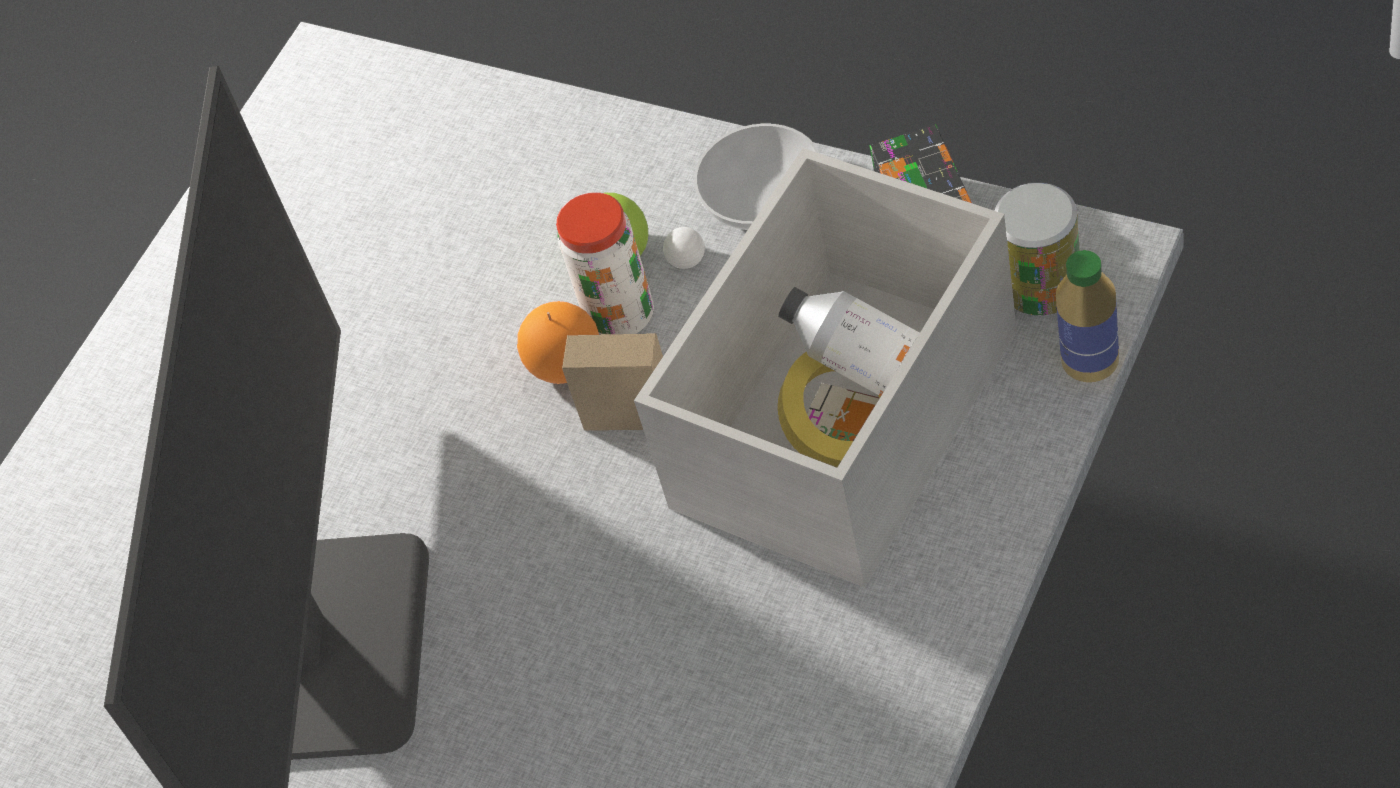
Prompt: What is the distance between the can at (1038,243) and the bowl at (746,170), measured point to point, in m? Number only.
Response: 0.4

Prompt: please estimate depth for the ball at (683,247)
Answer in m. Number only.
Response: 2.4

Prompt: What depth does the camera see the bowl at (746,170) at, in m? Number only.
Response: 2.5

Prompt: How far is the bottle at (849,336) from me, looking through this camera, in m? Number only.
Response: 2.2

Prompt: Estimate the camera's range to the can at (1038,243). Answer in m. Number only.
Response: 2.3

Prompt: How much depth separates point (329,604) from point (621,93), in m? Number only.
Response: 1.2

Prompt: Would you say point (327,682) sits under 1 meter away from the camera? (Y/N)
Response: N

